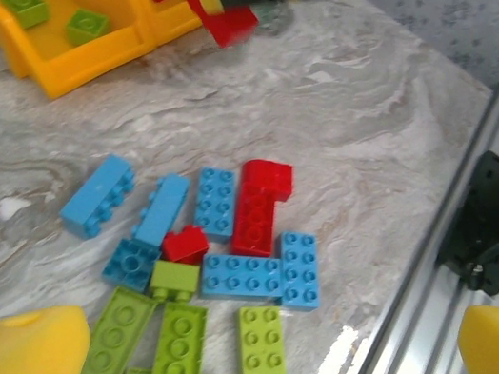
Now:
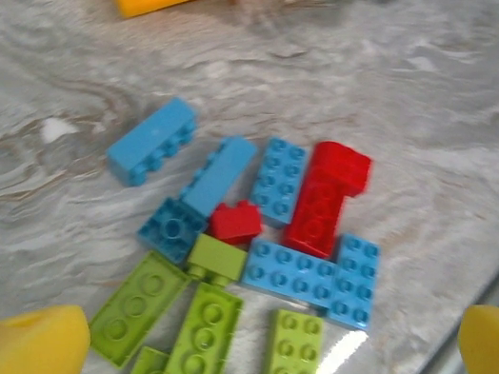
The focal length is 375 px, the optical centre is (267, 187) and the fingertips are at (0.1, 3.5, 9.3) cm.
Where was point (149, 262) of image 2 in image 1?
[117, 297]
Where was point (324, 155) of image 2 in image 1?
[250, 172]
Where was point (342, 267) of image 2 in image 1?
[285, 260]
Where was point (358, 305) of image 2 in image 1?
[306, 288]
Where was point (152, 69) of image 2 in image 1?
[86, 137]
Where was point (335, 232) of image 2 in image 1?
[273, 233]
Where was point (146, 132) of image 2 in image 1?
[91, 189]
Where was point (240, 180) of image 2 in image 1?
[183, 211]
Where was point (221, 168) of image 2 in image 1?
[162, 204]
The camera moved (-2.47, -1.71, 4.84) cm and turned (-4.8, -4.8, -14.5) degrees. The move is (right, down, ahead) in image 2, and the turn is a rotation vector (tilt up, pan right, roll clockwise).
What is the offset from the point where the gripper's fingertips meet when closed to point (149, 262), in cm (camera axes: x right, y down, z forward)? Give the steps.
In image 1: (117, 297)
Lens distortion: small
With the camera's turn undone = (117, 297) rotated by (4.8, 4.8, 14.5) degrees = (137, 226)
Shift in y = 226 - 262 = -36 px
Pixels from centre = 226 - 187 = 39 px
Depth = (focal length × move down - pixels from centre × move ahead) / shift = (375 × (-1.71) - 39 × 4.84) / (-36) = (-641.25 - 188.76) / (-36) = -830.01 / (-36) = 23.1 cm
Right of the camera = (x - centre x) × depth / focal length = (149 - 267) × 23.1 / 375 = -7.3 cm
Down from the camera = (y - centre y) × depth / focal length = (262 - 187) × 23.1 / 375 = 4.6 cm
From the fingertips = (right, down, depth) - fingertips = (-7.3, 4.6, 23.1) - (0.1, 3.5, 9.3) = (-7.4, 1.1, 13.8) cm
Would the fingertips close on that exact spot? no
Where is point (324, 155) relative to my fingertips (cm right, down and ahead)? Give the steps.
In image 1: (250, 172)
Lens distortion: small
With the camera's turn undone = (250, 172) rotated by (4.8, 4.8, 14.5) degrees = (289, 141)
Shift in x = 289 - 324 = -35 px
Pixels from centre = 289 - 267 = 22 px
Depth = (focal length × move right - pixels from centre × move ahead) / shift = (375 × (-2.47) - 22 × 4.84) / (-35) = (-926.25 - 106.48) / (-35) = -1032.73 / (-35) = 29.5 cm
Right of the camera = (x - centre x) × depth / focal length = (324 - 267) × 29.5 / 375 = 4.5 cm
Down from the camera = (y - centre y) × depth / focal length = (155 - 187) × 29.5 / 375 = -2.5 cm
From the fingertips = (right, down, depth) - fingertips = (4.5, -2.5, 29.5) - (0.1, 3.5, 9.3) = (4.4, -6.0, 20.2) cm
Would the fingertips close on that exact spot? no
